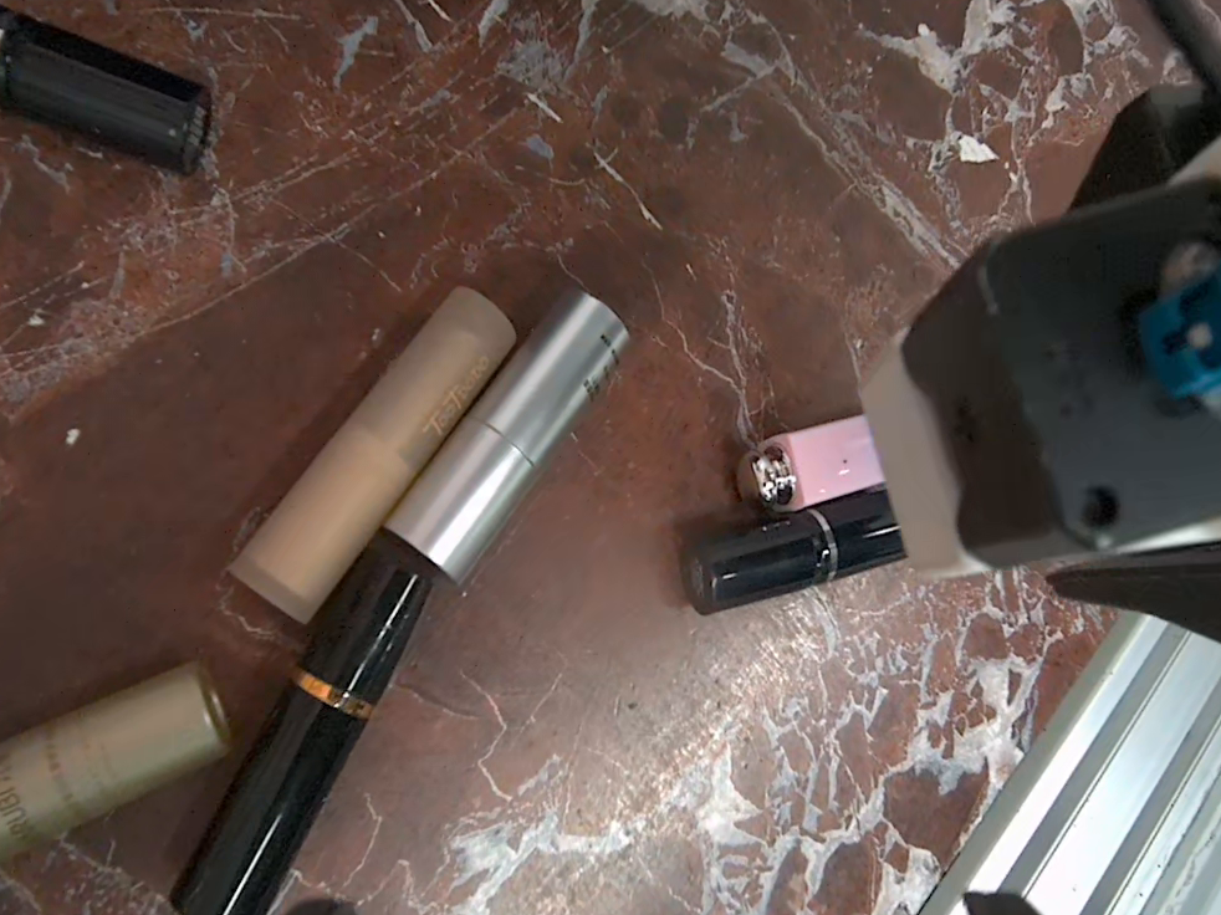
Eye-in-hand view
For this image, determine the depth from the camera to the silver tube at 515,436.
about 8.0 inches
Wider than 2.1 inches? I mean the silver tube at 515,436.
nope
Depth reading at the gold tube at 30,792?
about 6.4 inches
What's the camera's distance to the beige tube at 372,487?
about 7.6 inches
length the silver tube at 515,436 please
about 2.9 inches
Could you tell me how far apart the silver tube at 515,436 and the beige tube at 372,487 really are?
about 1.4 inches
